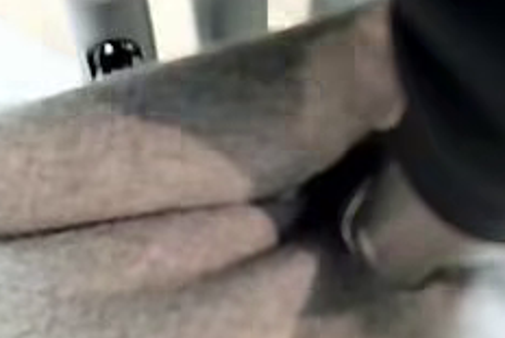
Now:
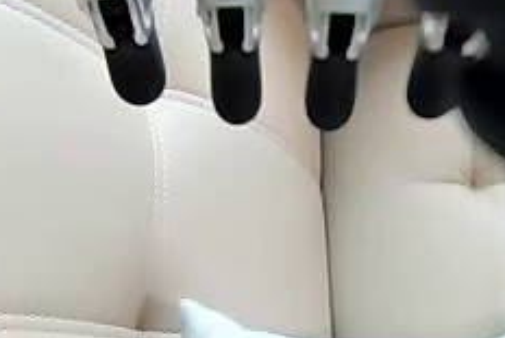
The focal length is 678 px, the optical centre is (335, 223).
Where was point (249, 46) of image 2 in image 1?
moved
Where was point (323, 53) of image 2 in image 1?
moved
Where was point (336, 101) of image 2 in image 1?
moved
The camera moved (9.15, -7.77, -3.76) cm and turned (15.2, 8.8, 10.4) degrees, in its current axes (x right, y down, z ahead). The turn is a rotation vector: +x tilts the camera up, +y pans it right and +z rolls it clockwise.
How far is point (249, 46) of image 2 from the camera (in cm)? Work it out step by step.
Same point in image 1: it moved, so can't triangulate
Depth: about 17.2 cm
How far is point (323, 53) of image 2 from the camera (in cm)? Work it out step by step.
Same point in image 1: it moved, so can't triangulate
Depth: about 16.2 cm
